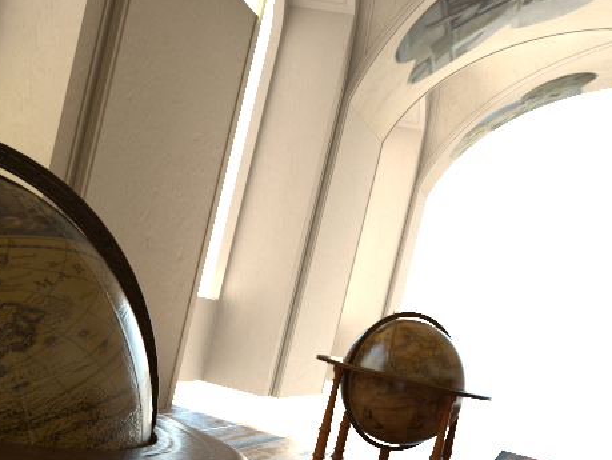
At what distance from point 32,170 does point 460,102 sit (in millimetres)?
21839

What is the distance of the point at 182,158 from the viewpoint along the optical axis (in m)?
10.7

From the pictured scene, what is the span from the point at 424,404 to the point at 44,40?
12.2 ft

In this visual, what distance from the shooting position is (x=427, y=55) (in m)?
18.2

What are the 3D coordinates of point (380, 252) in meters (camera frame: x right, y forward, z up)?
(1.46, 23.76, -0.46)

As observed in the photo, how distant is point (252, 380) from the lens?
628 inches

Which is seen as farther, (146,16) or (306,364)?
(306,364)

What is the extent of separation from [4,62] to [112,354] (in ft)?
23.2

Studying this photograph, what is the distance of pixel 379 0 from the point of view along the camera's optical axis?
16228 mm

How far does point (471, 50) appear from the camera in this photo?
19.4 m

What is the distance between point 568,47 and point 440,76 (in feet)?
11.8

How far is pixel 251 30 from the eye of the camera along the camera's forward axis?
11852 millimetres

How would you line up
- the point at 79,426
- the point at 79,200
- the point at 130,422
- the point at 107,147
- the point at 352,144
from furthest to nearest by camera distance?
the point at 352,144
the point at 107,147
the point at 79,200
the point at 130,422
the point at 79,426

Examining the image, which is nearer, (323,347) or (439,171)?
(323,347)

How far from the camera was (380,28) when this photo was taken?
53.5 feet

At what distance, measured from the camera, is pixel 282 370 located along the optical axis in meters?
16.3

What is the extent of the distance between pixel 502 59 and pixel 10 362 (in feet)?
70.8

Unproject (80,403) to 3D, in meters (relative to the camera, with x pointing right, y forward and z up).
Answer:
(-0.35, 1.79, -0.27)

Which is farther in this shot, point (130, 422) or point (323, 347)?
point (323, 347)

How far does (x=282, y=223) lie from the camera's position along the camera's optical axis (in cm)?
1612

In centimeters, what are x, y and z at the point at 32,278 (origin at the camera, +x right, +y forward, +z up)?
(-42, 180, -7)

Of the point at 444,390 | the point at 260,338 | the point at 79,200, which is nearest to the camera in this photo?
the point at 79,200

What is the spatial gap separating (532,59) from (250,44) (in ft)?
38.3
